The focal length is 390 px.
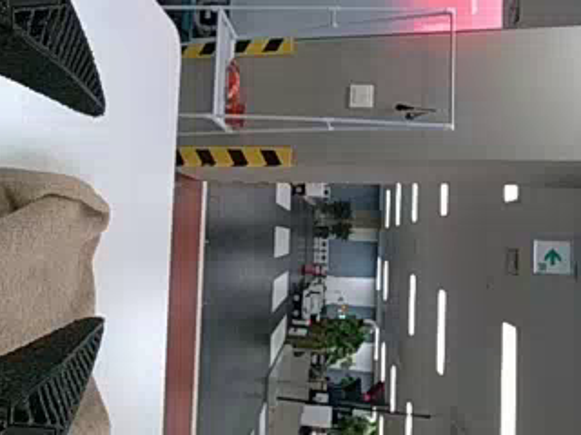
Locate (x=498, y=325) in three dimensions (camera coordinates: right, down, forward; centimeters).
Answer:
(212.3, 111.1, 418.2)

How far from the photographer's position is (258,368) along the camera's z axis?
18.564 feet

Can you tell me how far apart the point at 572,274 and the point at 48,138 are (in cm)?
332.3

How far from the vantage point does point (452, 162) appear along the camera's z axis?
2090 millimetres

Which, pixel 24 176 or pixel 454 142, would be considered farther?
pixel 454 142

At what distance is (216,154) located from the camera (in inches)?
87.31

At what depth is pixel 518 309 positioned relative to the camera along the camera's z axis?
373.2 centimetres

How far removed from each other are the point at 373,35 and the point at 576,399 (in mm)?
2793

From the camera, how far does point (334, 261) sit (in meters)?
12.71

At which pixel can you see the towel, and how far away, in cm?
(20, 272), 29.5 cm

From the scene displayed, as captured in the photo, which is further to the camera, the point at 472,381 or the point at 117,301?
the point at 472,381

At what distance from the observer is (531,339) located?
3.48m

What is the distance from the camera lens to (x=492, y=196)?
14.552 feet

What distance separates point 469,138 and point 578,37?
0.71 m

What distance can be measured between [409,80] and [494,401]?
11.985 ft

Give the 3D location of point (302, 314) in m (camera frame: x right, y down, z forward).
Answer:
(0.268, 2.384, 9.703)

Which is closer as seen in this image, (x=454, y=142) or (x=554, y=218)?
(x=454, y=142)

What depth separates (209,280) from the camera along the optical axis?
3.40m
